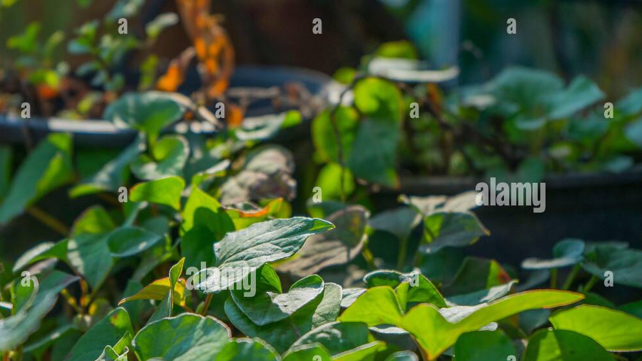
what depth is the green leaf @ (447, 319) at
I need it in centimeters.
Answer:
38.7
